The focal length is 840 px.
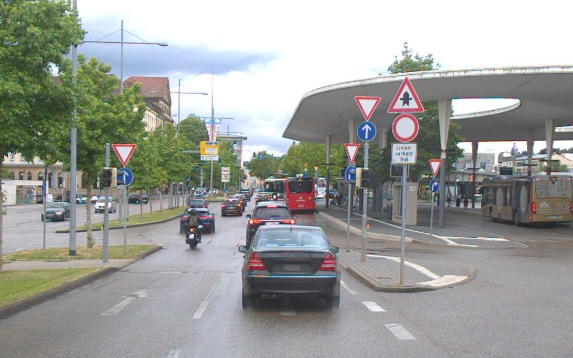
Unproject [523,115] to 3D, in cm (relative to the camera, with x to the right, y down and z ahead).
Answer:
(1730, -442, 6199)

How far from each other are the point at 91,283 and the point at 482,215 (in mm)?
51804

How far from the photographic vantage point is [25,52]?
18.8 meters

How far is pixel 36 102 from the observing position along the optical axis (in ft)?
64.6

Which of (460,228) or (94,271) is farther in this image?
(460,228)

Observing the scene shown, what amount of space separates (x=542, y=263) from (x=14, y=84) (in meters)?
16.3

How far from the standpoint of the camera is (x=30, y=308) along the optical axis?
14.6m

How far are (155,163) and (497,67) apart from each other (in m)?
34.0

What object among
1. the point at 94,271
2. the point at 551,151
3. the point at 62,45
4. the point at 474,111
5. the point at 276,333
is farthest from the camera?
the point at 474,111

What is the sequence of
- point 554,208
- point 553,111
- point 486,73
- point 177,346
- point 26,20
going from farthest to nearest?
point 553,111
point 554,208
point 486,73
point 26,20
point 177,346

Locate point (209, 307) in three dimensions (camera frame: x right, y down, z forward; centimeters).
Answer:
(-132, 210, 1436)

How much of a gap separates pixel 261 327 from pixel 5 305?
15.3 ft

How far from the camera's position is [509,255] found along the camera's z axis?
29.8m

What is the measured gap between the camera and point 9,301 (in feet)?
46.8

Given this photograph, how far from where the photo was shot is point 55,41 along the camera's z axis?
2005 centimetres

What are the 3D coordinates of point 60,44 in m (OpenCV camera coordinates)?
(-5.30, -3.01, 20.01)

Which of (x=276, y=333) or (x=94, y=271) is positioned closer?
(x=276, y=333)

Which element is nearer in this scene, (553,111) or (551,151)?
(553,111)

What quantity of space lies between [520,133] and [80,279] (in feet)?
213

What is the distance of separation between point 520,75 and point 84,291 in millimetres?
29863

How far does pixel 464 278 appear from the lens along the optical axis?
67.2 ft

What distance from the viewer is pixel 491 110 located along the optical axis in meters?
64.7

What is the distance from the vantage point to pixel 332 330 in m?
11.7
